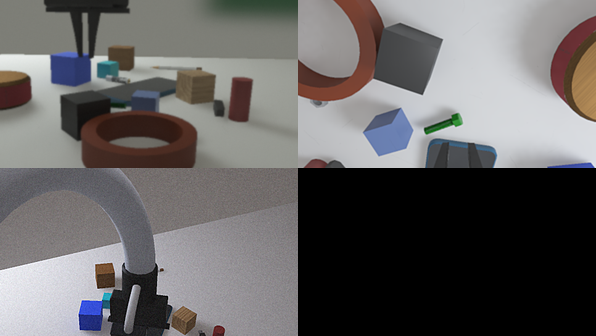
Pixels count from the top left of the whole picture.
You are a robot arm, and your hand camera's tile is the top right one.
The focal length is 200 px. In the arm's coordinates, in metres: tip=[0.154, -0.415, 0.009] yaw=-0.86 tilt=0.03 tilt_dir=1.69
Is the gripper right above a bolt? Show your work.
Bolt: pixel (445, 123)
Where the gripper would land: (460, 98)
Gap right in the picture ~ -0.015 m
Gap up in the picture ~ -0.023 m
Picture right, in the arm's axes = (cos(yaw), sin(yaw)) = (cos(-0.86), sin(-0.86)) = (0.652, -0.758)
Picture up, in the arm's axes = (-sin(yaw), cos(yaw)) = (0.758, 0.652)
Move = gap right * picture right + gap up * picture up = -0.015 * (0.652, -0.758) + (-0.023) * (0.758, 0.652) = (-0.027, -0.004) m
Target = tip + move = (0.154, -0.415) + (-0.027, -0.004) = (0.127, -0.419) m
Distance to move = sqrt((-0.027)**2 + (-0.004)**2) = 0.027 m
Lined up (within 0.02 m)? 0.027 >= 0.02, so no
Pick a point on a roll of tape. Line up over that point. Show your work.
Roll of tape: pixel (363, 25)
Where the gripper would land: (460, 98)
Gap right in the picture ~ -0.070 m
Gap up in the picture ~ 0.069 m
Picture right, in the arm's axes = (cos(yaw), sin(yaw)) = (cos(-0.86), sin(-0.86)) = (0.652, -0.758)
Picture up, in the arm's axes = (-sin(yaw), cos(yaw)) = (0.758, 0.652)
Move = gap right * picture right + gap up * picture up = -0.070 * (0.652, -0.758) + 0.069 * (0.758, 0.652) = (0.007, 0.098) m
Target = tip + move = (0.154, -0.415) + (0.007, 0.098) = (0.161, -0.317) m
Distance to move = sqrt(0.007**2 + 0.098**2) = 0.098 m
Lined up before moving (within 0.02 m)? 0.098 >= 0.02, so no
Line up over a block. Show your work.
Block: pixel (407, 57)
Where the gripper would land: (460, 98)
Gap right in the picture ~ -0.036 m
Gap up in the picture ~ 0.050 m
Picture right, in the arm's axes = (cos(yaw), sin(yaw)) = (cos(-0.86), sin(-0.86)) = (0.652, -0.758)
Picture up, in the arm's axes = (-sin(yaw), cos(yaw)) = (0.758, 0.652)
Move = gap right * picture right + gap up * picture up = -0.036 * (0.652, -0.758) + 0.050 * (0.758, 0.652) = (0.014, 0.060) m
Target = tip + move = (0.154, -0.415) + (0.014, 0.060) = (0.168, -0.355) m
Distance to move = sqrt(0.014**2 + 0.060**2) = 0.062 m
Lined up before moving (within 0.02 m)? 0.062 >= 0.02, so no
